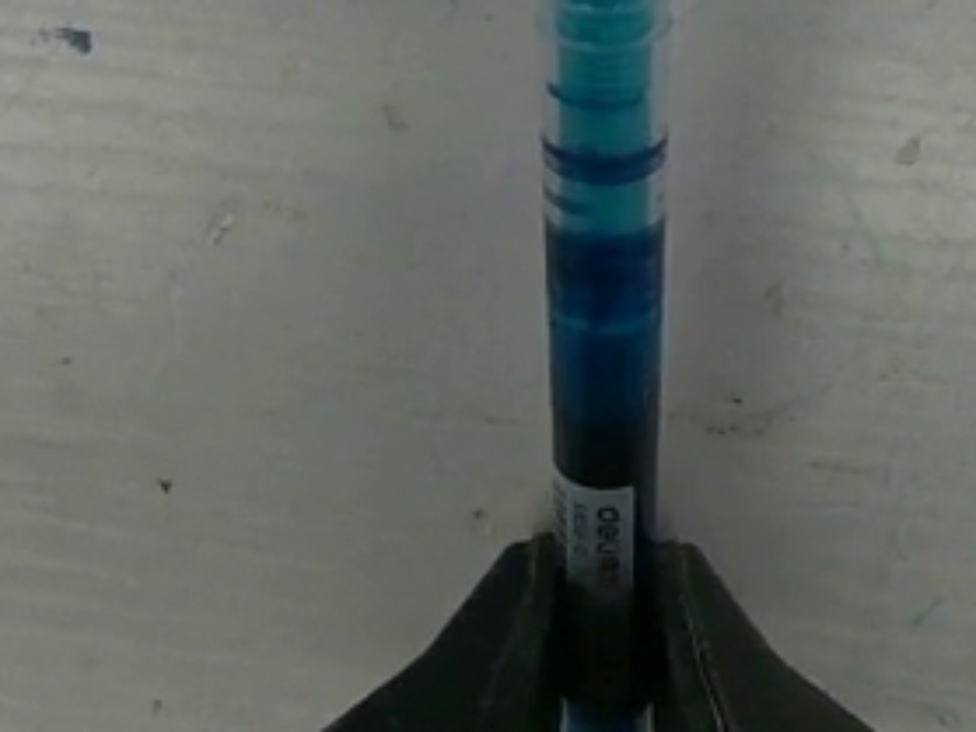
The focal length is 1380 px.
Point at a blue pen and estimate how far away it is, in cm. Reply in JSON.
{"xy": [606, 22], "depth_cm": 11.0}
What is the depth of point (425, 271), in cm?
13.8
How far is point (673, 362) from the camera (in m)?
0.14
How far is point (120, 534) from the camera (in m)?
0.15
